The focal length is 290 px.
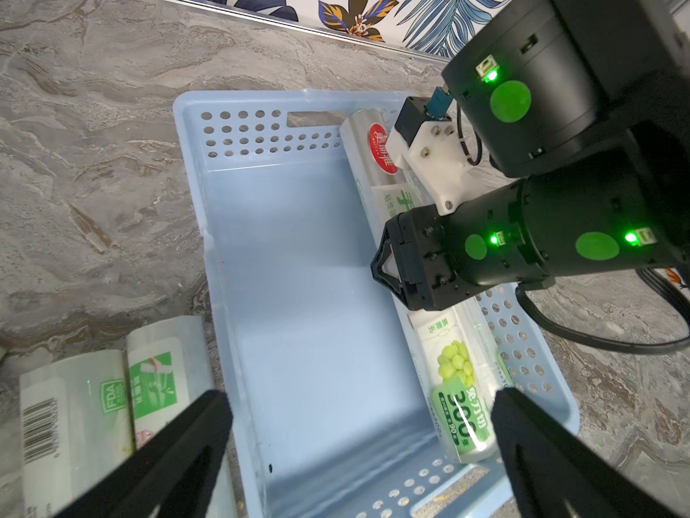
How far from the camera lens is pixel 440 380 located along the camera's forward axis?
241mm

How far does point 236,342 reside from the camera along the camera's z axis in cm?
25.8

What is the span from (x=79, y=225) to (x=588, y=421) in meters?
0.55

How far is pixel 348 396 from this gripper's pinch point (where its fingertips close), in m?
0.19

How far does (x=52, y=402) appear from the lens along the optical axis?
0.18m

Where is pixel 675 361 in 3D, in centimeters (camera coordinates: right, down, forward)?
(48.8, 14.2, 40.3)

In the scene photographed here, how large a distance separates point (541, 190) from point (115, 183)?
1.102 ft

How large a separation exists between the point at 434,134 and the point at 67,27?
399mm

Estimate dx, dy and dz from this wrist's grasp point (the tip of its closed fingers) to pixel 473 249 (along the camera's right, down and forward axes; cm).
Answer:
(7.6, -5.2, 8.3)

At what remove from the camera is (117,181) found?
0.28 m

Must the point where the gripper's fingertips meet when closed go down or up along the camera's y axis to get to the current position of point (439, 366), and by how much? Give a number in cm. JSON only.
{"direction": "down", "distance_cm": 3.8}

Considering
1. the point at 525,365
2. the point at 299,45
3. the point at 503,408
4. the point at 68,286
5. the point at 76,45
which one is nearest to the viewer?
the point at 503,408

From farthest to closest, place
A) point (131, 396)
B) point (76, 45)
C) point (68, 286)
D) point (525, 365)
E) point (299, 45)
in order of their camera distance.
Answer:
point (299, 45), point (76, 45), point (525, 365), point (68, 286), point (131, 396)

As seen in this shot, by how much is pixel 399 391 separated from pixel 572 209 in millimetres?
217

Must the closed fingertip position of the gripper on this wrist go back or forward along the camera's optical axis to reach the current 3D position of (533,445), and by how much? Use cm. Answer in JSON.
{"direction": "back", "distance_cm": 1.8}

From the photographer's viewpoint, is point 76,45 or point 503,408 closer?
point 503,408

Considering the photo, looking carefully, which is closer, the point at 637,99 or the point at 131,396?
the point at 637,99

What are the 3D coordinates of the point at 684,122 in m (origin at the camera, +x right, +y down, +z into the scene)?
(0.120, -0.045, 0.092)

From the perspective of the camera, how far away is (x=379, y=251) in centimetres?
25.4

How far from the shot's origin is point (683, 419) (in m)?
0.37

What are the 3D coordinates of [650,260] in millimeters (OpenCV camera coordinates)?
(129, 1, 113)

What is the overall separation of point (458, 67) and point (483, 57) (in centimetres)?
1.1

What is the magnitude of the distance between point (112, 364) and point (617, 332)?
57.1 cm

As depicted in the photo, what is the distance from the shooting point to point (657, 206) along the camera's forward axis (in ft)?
0.34

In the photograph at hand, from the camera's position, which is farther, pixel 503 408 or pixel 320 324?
pixel 320 324

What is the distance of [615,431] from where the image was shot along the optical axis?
0.34 m

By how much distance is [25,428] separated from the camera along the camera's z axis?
17.7cm
